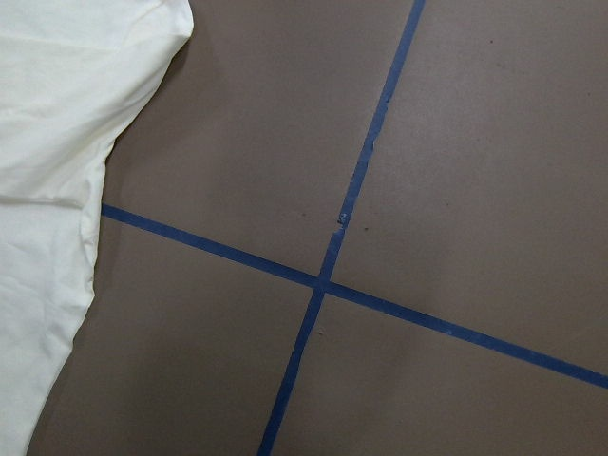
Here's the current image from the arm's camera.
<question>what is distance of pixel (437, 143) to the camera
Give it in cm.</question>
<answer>Around 38.8 centimetres.</answer>
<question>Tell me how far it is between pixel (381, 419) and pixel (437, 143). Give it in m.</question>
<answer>Around 0.236 metres.</answer>
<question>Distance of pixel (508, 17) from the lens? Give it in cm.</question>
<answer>Around 41.1 centimetres.</answer>
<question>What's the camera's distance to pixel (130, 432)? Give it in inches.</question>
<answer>Around 13.5 inches.</answer>
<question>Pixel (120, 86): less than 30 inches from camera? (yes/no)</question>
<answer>Yes.</answer>
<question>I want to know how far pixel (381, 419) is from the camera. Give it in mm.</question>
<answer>Around 346 millimetres.</answer>
